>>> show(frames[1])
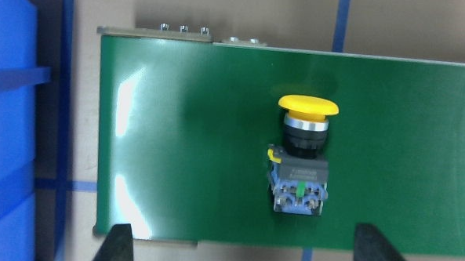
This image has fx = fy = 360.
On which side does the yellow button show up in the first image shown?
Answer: right
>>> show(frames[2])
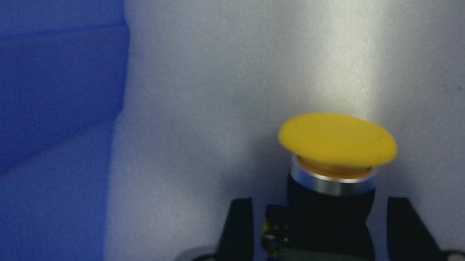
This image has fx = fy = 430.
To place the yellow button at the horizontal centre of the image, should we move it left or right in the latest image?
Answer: left
